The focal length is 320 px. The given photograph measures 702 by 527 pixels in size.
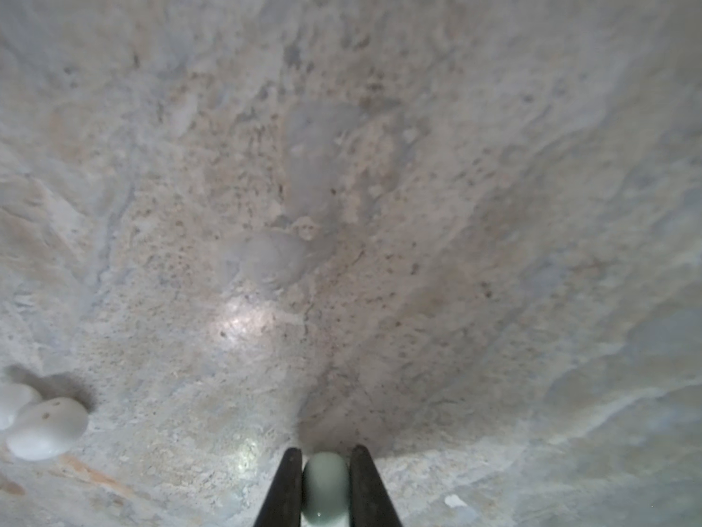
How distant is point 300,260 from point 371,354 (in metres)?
0.030

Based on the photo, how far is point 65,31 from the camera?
0.185 feet

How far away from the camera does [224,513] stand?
110mm

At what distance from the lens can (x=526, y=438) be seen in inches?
3.59

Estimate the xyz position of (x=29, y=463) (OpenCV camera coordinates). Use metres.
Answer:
(-0.121, 0.070, 0.103)

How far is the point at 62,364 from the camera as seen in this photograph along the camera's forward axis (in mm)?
85

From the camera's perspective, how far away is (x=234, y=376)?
0.086 metres

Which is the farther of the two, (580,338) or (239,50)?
(580,338)

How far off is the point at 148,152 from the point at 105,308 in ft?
0.138

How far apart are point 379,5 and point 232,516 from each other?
0.485 feet

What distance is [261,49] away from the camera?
5.8cm

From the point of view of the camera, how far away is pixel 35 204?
6.8 centimetres

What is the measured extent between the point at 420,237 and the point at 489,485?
0.262ft

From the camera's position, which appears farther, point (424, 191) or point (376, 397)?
point (376, 397)

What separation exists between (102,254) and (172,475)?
0.257 ft

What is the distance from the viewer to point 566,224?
0.069 metres

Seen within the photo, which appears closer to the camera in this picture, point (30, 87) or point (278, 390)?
point (30, 87)

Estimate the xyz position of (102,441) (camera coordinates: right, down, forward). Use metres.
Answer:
(-0.085, 0.057, 0.097)

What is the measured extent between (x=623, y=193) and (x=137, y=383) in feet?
0.413

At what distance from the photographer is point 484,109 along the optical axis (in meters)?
0.062

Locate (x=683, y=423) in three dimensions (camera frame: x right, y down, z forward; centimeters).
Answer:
(8.4, 3.8, 8.8)
